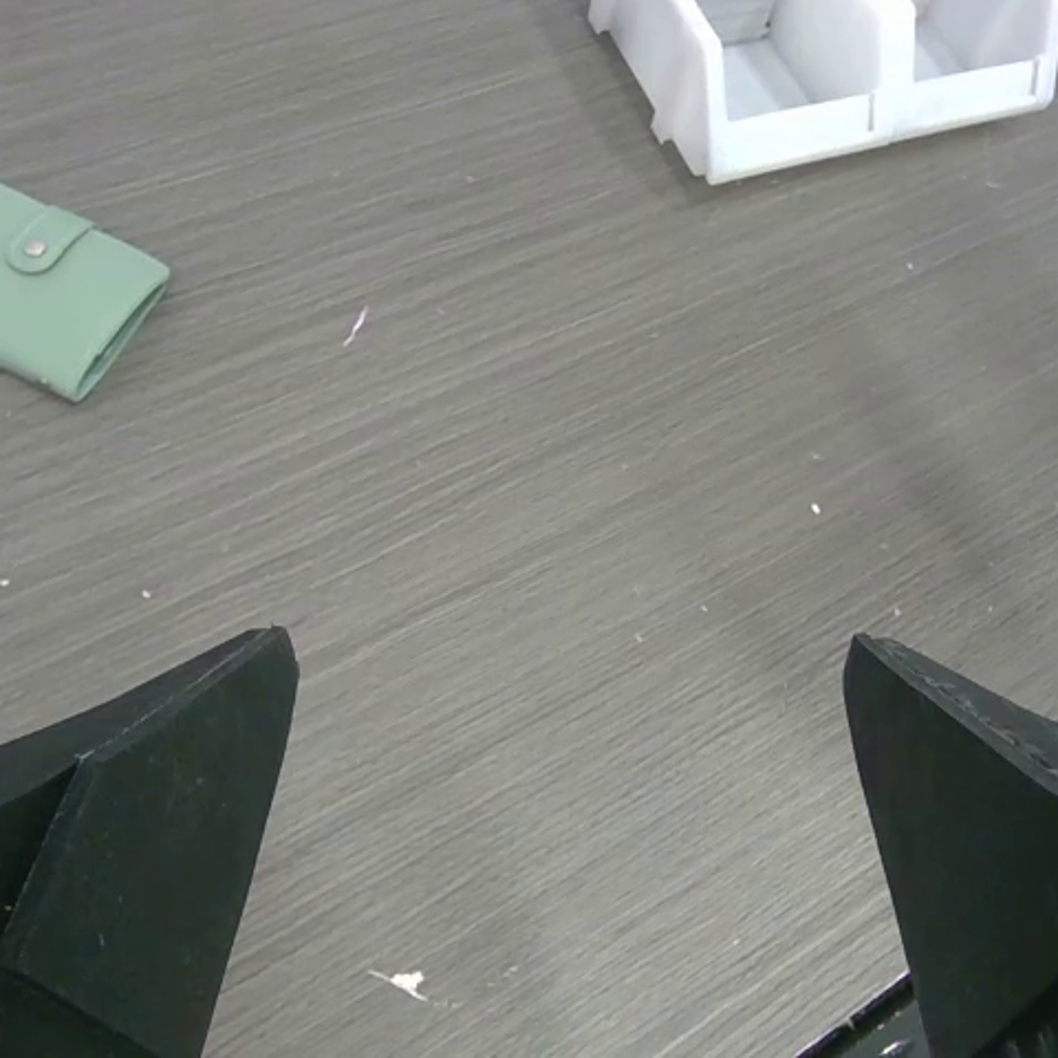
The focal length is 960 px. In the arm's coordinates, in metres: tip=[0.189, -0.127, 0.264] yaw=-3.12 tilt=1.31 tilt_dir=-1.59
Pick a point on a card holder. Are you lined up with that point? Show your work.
Card holder: pixel (3, 276)
Where the gripper would land if lowered straight down: (469, 842)
Error right in the image ≈ -0.220 m
Error up in the image ≈ 0.234 m
Image right, in the arm's axes = (cos(yaw), sin(yaw)) = (cos(-3.12), sin(-3.12)) = (-1.000, -0.022)
Image up, in the arm's axes = (-sin(yaw), cos(yaw)) = (0.022, -1.000)
Move = error right × image right + error up × image up = -0.220 × (-1.000, -0.022) + 0.234 × (0.022, -1.000) = (0.225, -0.229) m
Target = tip + move = (0.189, -0.127) + (0.225, -0.229) = (0.414, -0.356) m
Length of the move = √(0.225² + (-0.229)²) = 0.321 m
Lined up (within 0.02 m)? 0.321 ≥ 0.02, so no
